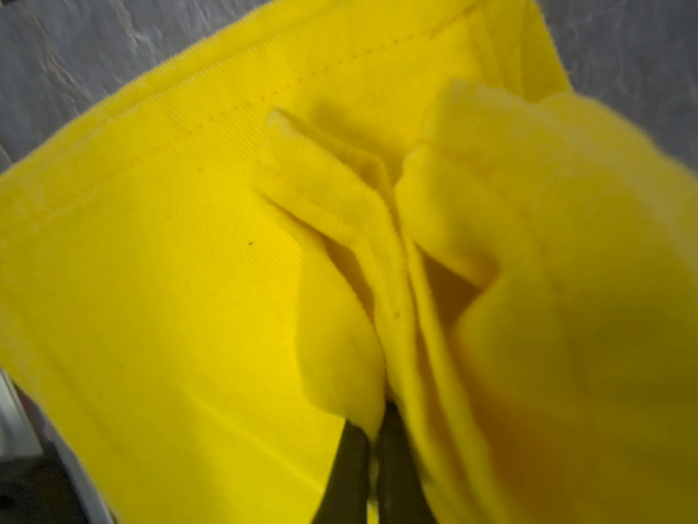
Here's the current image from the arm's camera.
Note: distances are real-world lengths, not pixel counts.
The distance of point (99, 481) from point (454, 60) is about 198 mm.
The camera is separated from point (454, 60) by 77 mm.
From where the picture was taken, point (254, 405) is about 105 mm away.
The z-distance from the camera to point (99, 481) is 130 mm.
